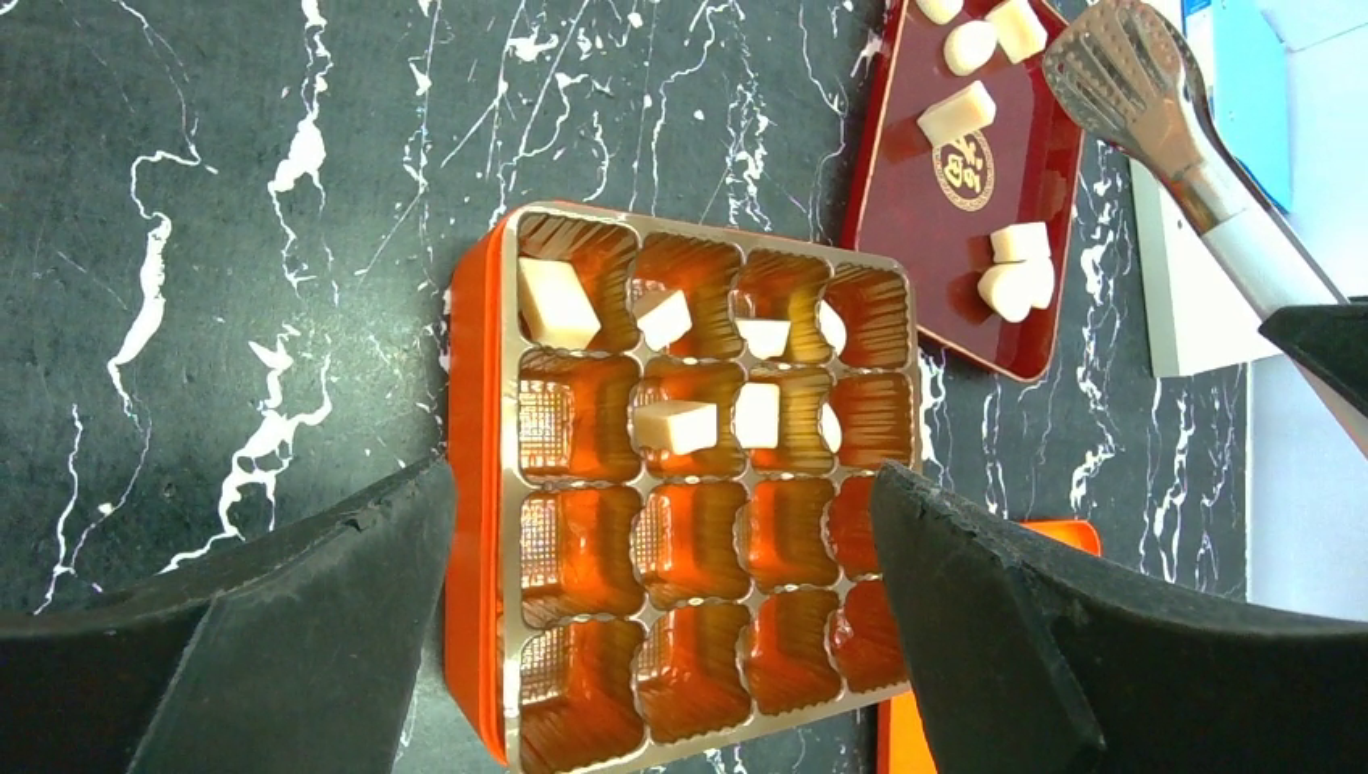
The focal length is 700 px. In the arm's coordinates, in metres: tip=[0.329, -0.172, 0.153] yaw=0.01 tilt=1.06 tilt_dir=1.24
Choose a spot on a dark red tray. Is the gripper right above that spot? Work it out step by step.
Dark red tray: at (923, 221)
Going straight down, the gripper lands at: (536, 470)
Gap right in the image ≈ 0.241 m
Gap up in the image ≈ 0.137 m
Image right, in the arm's axes = (cos(yaw), sin(yaw)) = (cos(0.01), sin(0.01)) = (1.000, 0.010)
Image up, in the arm's axes = (-sin(yaw), cos(yaw)) = (-0.010, 1.000)
Move = gap right · image right + gap up · image up = 0.241 · (1.000, 0.010) + 0.137 · (-0.010, 1.000) = (0.240, 0.139) m
Target = tip + move = (0.329, -0.172) + (0.240, 0.139) = (0.569, -0.033) m
Length of the move = √(0.240² + 0.139²) = 0.277 m
Lined up (within 0.02 m)? 0.277 ≥ 0.02, so no
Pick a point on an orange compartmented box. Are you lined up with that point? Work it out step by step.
Orange compartmented box: at (615, 660)
Going straight down, the gripper lands at: (536, 470)
Gap right in the image ≈ 0.034 m
Gap up in the image ≈ -0.065 m
Image right, in the arm's axes = (cos(yaw), sin(yaw)) = (cos(0.01), sin(0.01)) = (1.000, 0.010)
Image up, in the arm's axes = (-sin(yaw), cos(yaw)) = (-0.010, 1.000)
Move = gap right · image right + gap up · image up = 0.034 · (1.000, 0.010) + (-0.065) · (-0.010, 1.000) = (0.035, -0.065) m
Target = tip + move = (0.329, -0.172) + (0.035, -0.065) = (0.364, -0.237) m
Length of the move = √(0.035² + (-0.065)²) = 0.074 m
Lined up (within 0.02 m)? 0.074 ≥ 0.02, so no
